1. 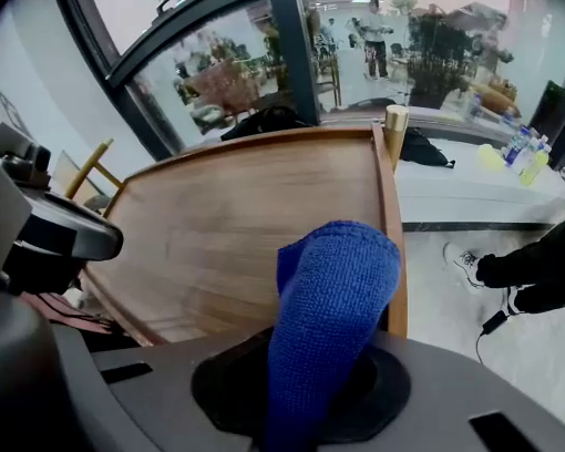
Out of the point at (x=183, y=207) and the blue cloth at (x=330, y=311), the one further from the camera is the point at (x=183, y=207).
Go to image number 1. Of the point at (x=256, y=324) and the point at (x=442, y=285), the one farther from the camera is the point at (x=442, y=285).
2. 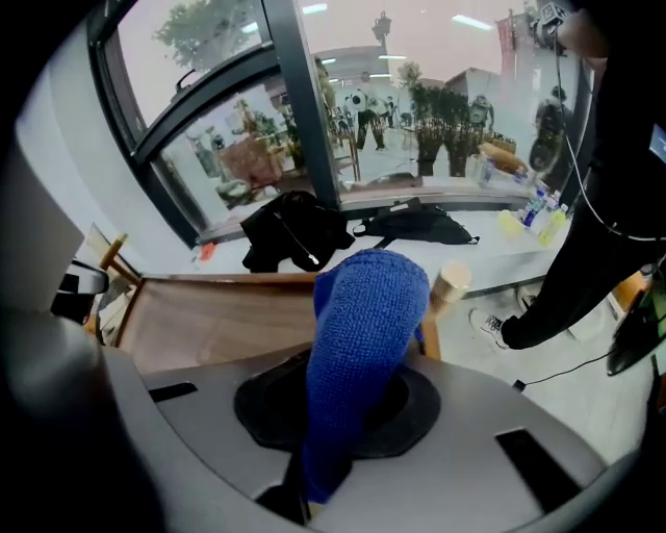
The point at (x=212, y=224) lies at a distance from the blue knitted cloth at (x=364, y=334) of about one hundred thirty-one centimetres.
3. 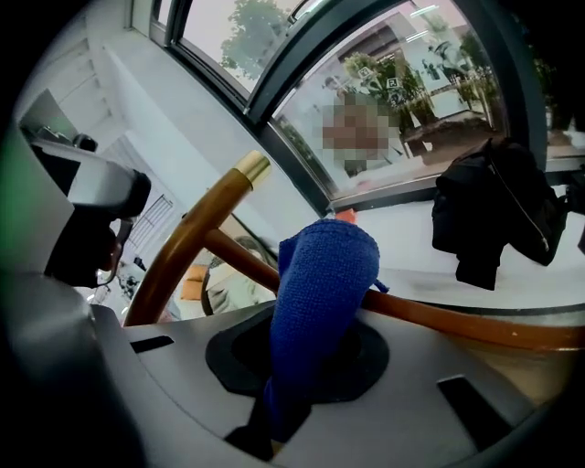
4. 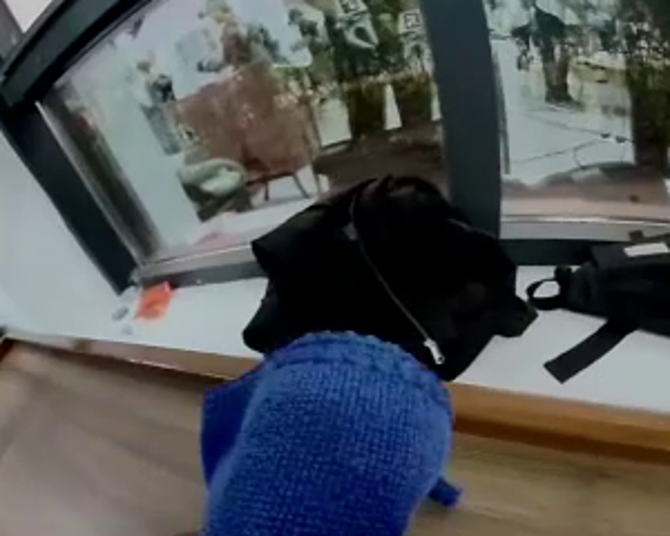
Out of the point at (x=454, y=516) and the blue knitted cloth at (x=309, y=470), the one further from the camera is the point at (x=454, y=516).
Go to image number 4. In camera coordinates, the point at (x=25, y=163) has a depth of sixty-three centimetres.
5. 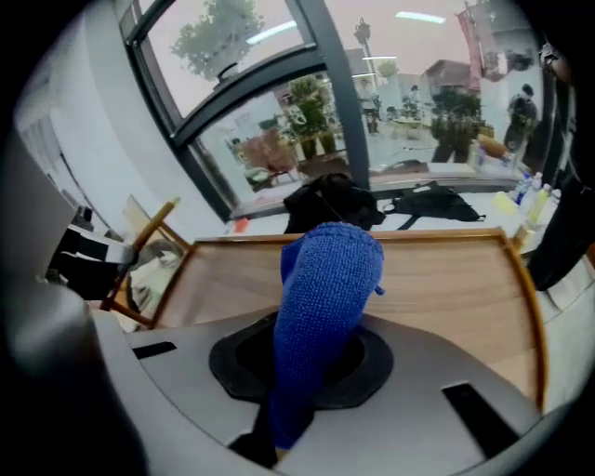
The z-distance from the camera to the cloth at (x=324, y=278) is six centimetres.
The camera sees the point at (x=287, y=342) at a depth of six centimetres.
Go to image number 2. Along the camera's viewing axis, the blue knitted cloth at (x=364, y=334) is five centimetres out.
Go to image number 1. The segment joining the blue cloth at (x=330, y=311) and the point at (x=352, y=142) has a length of twenty-one centimetres.
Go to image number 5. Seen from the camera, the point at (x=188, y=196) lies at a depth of sixty-seven centimetres.
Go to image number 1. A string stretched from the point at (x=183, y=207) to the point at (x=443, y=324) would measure ninety-seven centimetres.
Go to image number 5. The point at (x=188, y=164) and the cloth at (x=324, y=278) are one hundred two centimetres apart.
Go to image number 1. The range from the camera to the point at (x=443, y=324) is forty-five centimetres.
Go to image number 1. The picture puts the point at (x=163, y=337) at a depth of fourteen centimetres.
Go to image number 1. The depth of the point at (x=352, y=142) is nineteen centimetres.
